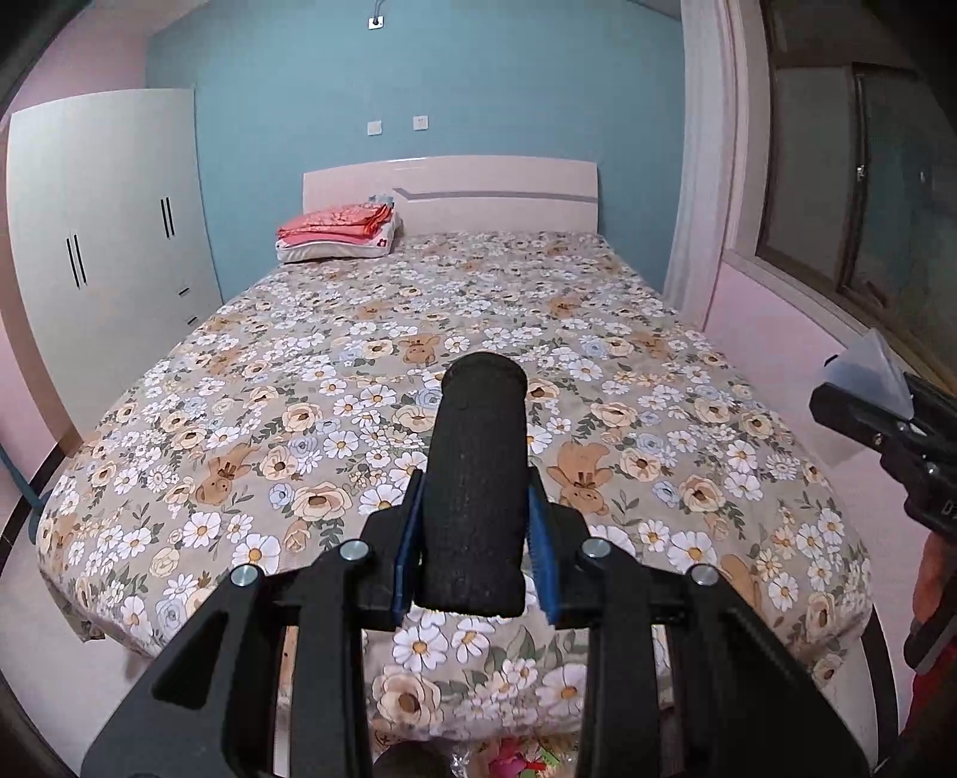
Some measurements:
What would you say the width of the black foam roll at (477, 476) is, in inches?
approximately 1 inch

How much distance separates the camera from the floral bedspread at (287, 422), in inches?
approximately 26 inches

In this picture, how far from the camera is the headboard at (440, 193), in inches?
approximately 74 inches

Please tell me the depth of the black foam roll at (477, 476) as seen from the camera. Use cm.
approximately 10 centimetres

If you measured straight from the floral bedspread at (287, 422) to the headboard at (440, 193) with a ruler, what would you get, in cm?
approximately 174 centimetres

